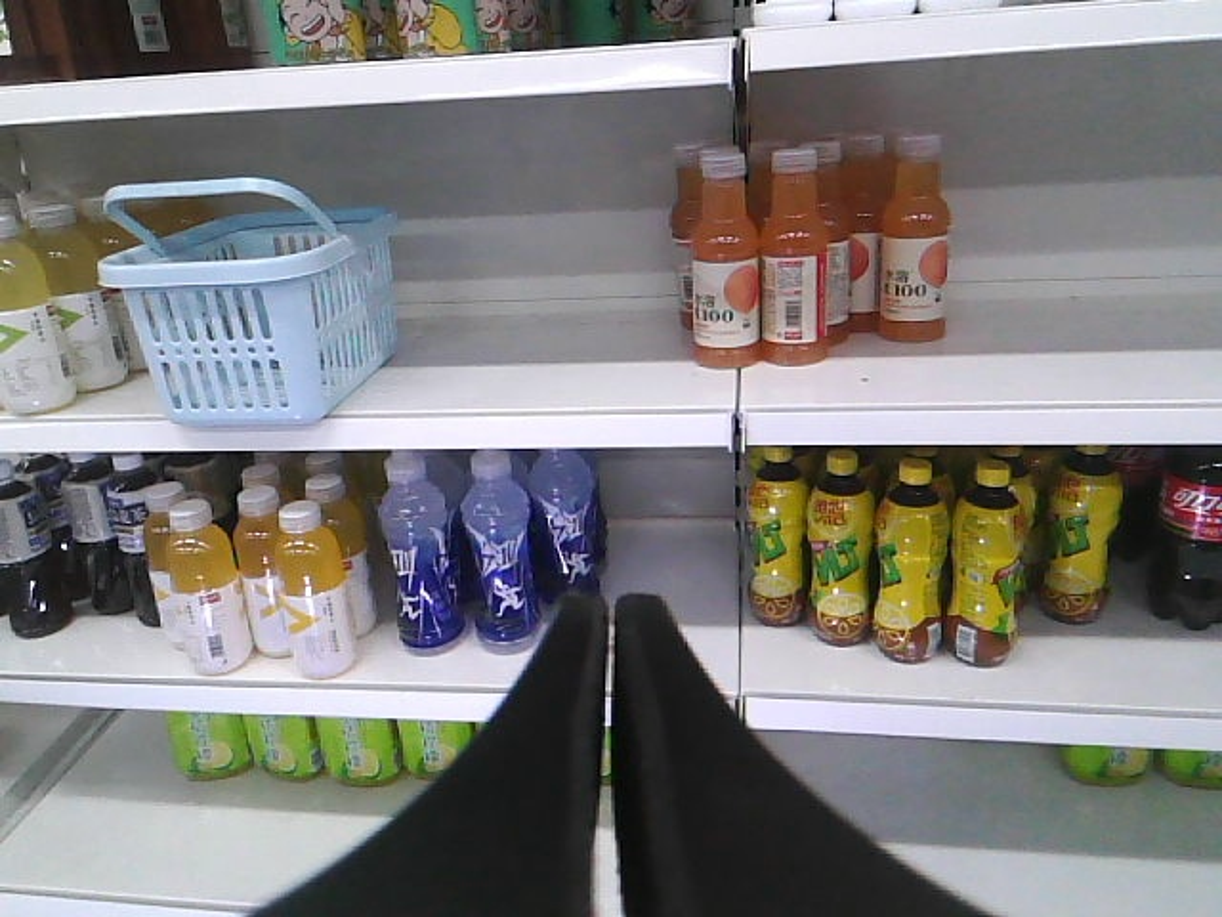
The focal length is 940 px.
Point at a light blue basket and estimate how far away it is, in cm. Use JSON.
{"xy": [260, 310], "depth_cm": 79.3}
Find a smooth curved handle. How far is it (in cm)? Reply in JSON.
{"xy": [210, 186], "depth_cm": 76.8}
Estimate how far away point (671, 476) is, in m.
1.226
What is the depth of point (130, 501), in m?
1.050
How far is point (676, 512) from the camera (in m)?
1.246
